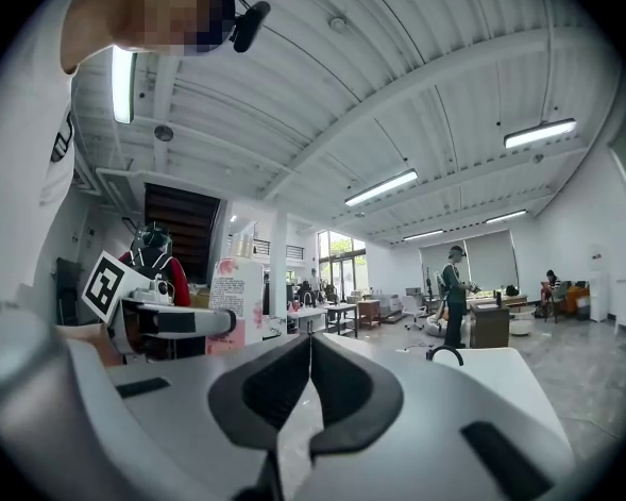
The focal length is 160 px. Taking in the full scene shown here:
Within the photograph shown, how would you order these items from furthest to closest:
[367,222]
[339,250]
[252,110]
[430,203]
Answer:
[339,250] → [367,222] → [430,203] → [252,110]

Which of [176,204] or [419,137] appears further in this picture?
[176,204]

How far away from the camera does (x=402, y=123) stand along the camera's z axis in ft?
5.006

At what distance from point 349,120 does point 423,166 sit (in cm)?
164.0

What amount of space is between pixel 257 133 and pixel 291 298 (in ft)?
9.521

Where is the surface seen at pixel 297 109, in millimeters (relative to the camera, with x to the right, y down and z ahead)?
(-169, -1561, 1434)

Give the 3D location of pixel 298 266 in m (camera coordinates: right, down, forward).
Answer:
(-0.604, 0.649, 6.444)

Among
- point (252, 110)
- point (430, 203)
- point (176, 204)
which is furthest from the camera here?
point (430, 203)

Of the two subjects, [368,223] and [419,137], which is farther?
[368,223]

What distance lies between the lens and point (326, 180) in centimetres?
272.9

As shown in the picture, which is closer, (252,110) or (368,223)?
(252,110)

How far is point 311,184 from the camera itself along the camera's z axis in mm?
2837

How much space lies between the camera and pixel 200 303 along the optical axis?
1.956m

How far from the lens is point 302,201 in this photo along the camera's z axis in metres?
3.426

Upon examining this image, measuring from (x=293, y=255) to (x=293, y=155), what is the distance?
461.6cm

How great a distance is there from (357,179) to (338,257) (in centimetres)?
372.1

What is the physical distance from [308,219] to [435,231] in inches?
154.82

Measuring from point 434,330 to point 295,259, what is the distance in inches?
203.97

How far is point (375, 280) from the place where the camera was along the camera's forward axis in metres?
5.870

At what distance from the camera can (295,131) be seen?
5.688 ft

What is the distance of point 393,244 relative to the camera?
582.8cm

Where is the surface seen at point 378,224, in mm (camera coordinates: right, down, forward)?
(2061, -804, 4789)

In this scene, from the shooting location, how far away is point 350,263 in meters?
5.838
